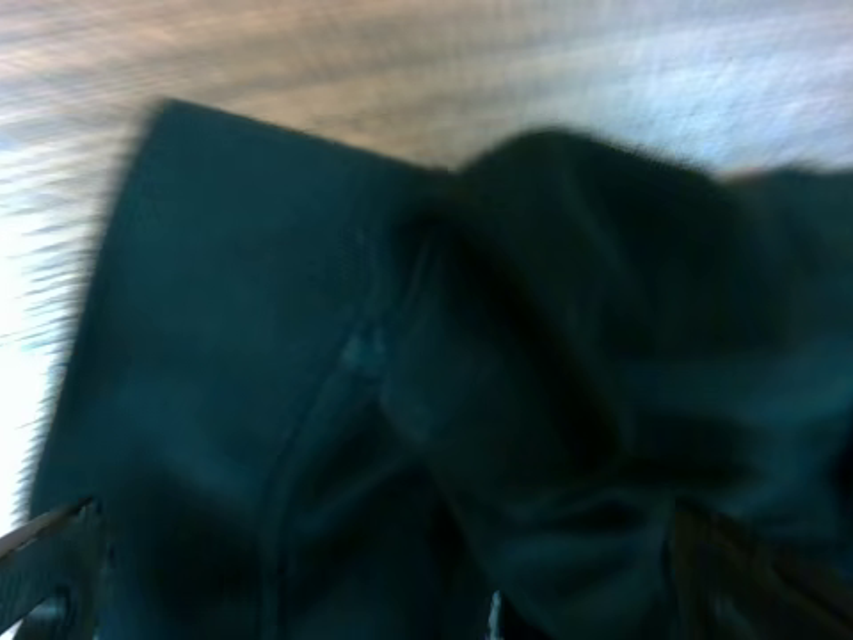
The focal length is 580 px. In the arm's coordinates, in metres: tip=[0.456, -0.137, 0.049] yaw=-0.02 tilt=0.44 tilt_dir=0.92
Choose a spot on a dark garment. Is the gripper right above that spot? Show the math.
Dark garment: pixel (420, 370)
Going straight down, the gripper lands at: (329, 427)
Gap right in the image ~ 0.025 m
Gap up in the image ~ 0.014 m
Image right, in the arm's axes = (cos(yaw), sin(yaw)) = (cos(-0.02), sin(-0.02)) = (1.000, -0.020)
Image up, in the arm's axes = (-sin(yaw), cos(yaw)) = (0.020, 1.000)
Move = gap right * image right + gap up * image up = 0.025 * (1.000, -0.020) + 0.014 * (0.020, 1.000) = (0.025, 0.013) m
New position = tip + move = (0.456, -0.137) + (0.025, 0.013) = (0.481, -0.124) m
Distance to move = sqrt(0.025**2 + 0.013**2) = 0.028 m
Lined up (within 0.02 m)? 0.028 >= 0.02, so no
